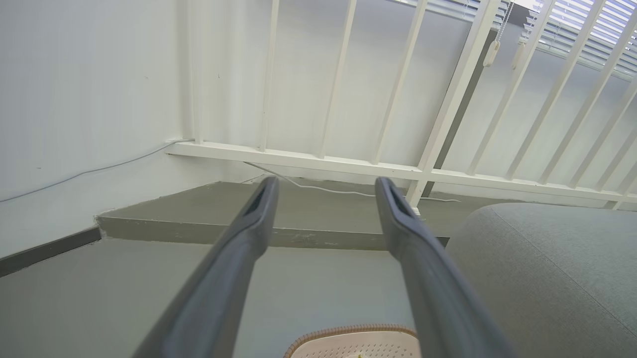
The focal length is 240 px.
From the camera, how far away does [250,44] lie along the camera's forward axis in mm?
744

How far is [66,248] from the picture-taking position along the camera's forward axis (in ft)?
2.000

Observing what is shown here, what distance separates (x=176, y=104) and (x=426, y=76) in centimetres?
80.2

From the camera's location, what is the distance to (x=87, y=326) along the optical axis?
471 millimetres

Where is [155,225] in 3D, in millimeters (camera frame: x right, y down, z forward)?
(-464, 156, 681)

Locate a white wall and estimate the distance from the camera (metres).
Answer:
(74,99), 0.504 metres

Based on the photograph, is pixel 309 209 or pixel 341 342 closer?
pixel 341 342

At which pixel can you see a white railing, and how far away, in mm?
(398, 169), 848 mm

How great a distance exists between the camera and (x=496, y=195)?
1.153 m

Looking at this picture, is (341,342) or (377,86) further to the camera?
(377,86)

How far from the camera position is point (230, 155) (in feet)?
2.459

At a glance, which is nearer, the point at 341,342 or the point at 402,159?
the point at 341,342

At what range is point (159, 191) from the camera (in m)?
0.759

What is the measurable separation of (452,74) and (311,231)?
2.360 feet

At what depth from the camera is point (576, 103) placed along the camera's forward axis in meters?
0.868

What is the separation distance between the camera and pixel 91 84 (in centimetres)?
51.7

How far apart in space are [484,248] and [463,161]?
622 millimetres

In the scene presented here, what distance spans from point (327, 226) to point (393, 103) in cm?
44.1

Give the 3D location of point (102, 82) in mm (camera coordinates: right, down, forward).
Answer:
(-490, -202, 530)
